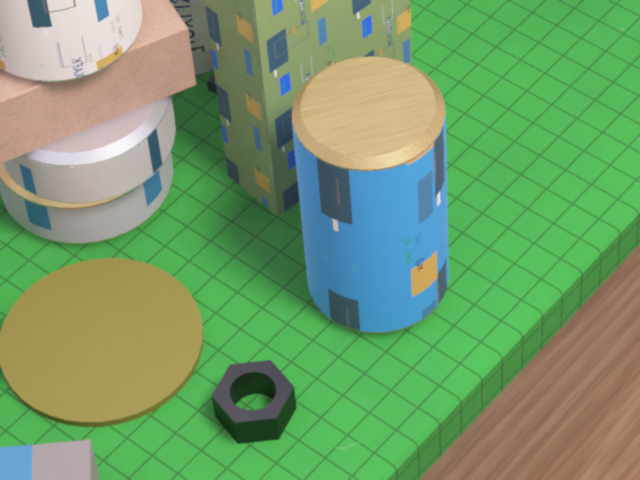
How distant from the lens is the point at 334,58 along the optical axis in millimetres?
1038

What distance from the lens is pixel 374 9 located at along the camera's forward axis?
1.038 metres

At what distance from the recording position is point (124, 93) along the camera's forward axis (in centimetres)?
102.5

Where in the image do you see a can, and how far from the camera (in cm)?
[373,192], 95.2 cm

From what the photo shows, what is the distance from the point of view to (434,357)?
102.3 centimetres

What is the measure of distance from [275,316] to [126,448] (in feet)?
0.319

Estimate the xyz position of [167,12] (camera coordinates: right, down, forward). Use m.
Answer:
(-0.069, -0.104, 1.021)

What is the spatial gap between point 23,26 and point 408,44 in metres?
0.203

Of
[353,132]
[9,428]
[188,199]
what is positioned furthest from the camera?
[188,199]

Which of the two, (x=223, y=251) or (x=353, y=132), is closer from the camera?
(x=353, y=132)

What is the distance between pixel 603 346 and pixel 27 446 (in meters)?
1.001

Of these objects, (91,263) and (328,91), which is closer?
(328,91)

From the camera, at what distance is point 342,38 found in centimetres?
103.3

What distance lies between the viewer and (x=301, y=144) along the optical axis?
954mm

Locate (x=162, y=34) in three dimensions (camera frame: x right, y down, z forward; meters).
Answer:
(-0.071, -0.093, 1.012)

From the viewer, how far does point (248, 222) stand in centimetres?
108.1

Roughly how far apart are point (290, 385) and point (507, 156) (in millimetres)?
180

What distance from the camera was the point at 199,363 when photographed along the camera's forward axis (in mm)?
1029
